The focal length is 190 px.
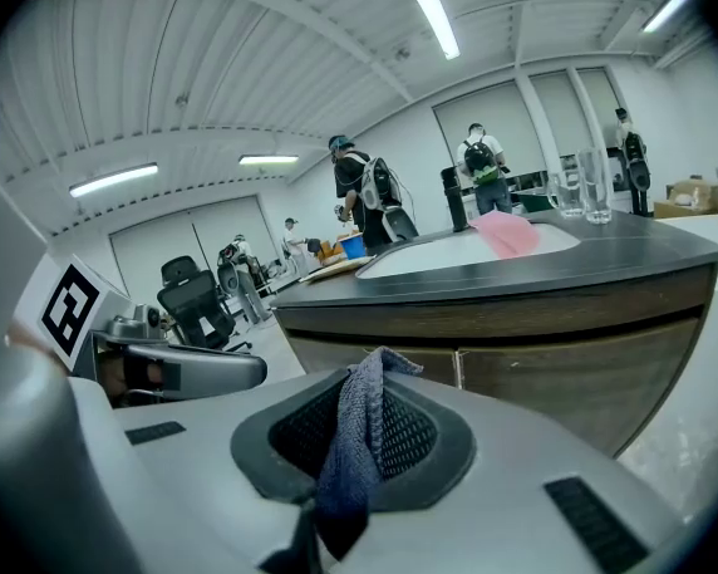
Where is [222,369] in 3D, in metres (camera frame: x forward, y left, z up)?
(0.117, 0.100, -0.062)

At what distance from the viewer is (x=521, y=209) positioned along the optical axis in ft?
7.502

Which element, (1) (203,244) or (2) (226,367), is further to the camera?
(1) (203,244)

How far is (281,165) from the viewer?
386.7cm

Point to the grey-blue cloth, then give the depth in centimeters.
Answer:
(358, 440), 8.0 centimeters

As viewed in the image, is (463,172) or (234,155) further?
(234,155)

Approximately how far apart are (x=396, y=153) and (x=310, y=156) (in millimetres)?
2106

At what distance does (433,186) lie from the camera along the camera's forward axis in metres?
3.071

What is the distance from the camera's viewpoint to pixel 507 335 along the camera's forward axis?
0.184 m

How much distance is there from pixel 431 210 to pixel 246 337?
12.118ft

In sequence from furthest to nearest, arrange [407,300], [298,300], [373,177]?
1. [373,177]
2. [298,300]
3. [407,300]

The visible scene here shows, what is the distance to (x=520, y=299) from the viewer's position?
16.4cm

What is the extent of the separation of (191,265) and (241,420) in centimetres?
189.9

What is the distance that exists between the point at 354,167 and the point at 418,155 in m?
2.468

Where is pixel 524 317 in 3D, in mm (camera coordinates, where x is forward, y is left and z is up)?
(168, -178, -34)

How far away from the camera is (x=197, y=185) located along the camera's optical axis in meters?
2.941

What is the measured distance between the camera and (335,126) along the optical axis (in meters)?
2.975

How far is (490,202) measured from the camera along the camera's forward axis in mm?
1813
